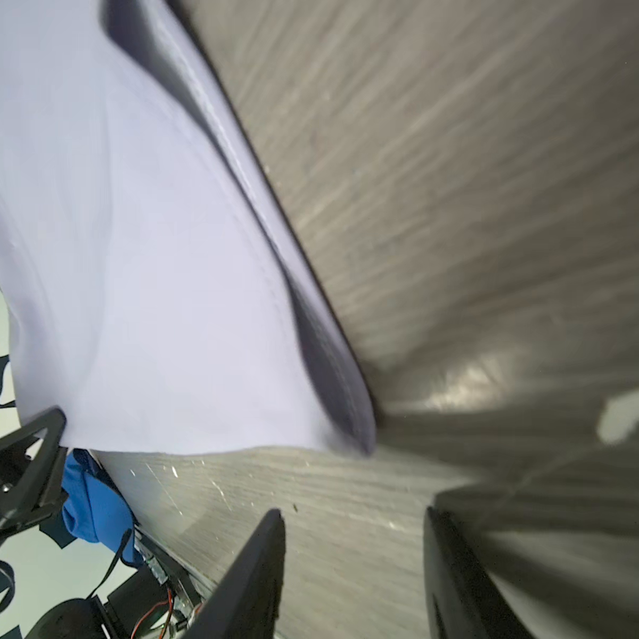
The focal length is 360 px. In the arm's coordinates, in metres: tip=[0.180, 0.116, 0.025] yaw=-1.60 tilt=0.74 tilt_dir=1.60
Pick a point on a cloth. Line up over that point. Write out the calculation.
Cloth: pixel (174, 331)
Going straight down, the gripper lands at: (383, 492)
Gap right in the image: about -0.086 m
Gap up in the image: about 0.024 m
Image right, in the arm's axes = (cos(yaw), sin(yaw)) = (cos(-1.60), sin(-1.60)) = (-0.029, -1.000)
Image up, in the arm's axes = (-sin(yaw), cos(yaw)) = (1.000, -0.029)
Move = gap right * image right + gap up * image up = -0.086 * (-0.029, -1.000) + 0.024 * (1.000, -0.029) = (0.026, 0.085) m
Target = tip + move = (0.180, 0.116) + (0.026, 0.085) = (0.206, 0.201) m
Distance to move = sqrt(0.026^2 + 0.085^2) = 0.089 m
Already lined up (within 0.02 m)? 0.089 >= 0.02, so no
